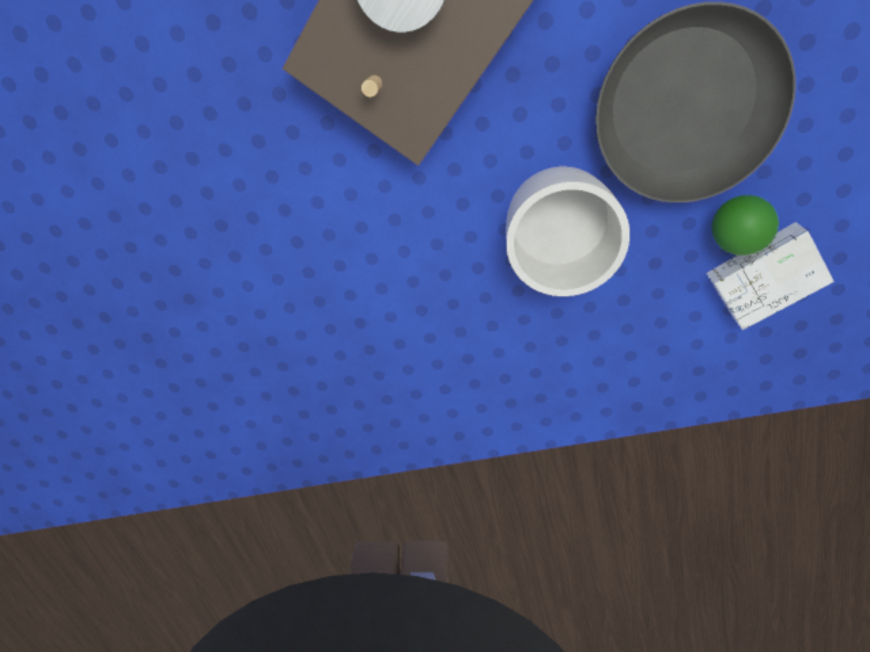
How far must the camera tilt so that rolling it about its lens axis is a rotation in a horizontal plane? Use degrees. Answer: 29
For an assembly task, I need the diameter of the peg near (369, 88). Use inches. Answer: 0.3
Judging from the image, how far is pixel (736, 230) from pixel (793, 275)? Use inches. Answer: 2.3
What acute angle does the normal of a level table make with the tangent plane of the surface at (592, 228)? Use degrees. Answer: 90
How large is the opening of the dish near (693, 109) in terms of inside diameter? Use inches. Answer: 3.9
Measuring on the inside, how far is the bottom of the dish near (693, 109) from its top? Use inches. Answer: 0.8
